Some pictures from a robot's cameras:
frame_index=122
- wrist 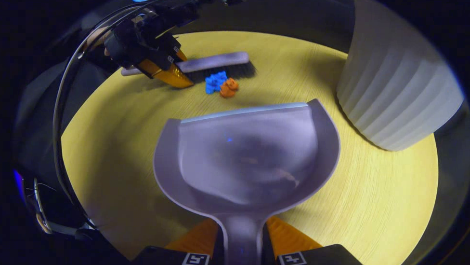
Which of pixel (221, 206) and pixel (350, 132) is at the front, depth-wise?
Pixel (221, 206).
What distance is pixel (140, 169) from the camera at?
20.3 centimeters.
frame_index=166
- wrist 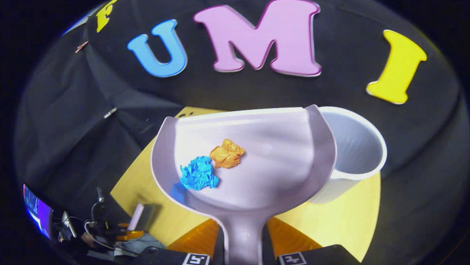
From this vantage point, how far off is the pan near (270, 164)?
16.6 centimeters.
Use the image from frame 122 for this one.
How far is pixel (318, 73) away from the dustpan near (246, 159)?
24.8 centimeters.
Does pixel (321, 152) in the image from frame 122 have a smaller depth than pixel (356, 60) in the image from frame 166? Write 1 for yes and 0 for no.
1
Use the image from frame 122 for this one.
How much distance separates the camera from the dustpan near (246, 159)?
17.3 centimeters.
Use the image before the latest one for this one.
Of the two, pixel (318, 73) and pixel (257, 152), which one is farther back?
Pixel (318, 73).
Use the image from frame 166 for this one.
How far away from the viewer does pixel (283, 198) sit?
13.9 centimeters.
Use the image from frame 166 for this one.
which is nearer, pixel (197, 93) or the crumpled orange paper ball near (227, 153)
The crumpled orange paper ball near (227, 153).
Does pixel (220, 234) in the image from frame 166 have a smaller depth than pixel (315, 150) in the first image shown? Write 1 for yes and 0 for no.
1
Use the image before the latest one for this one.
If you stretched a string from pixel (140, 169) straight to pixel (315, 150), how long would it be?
24.8 centimeters.
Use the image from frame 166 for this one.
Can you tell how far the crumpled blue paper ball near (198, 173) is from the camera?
16.6 centimeters.
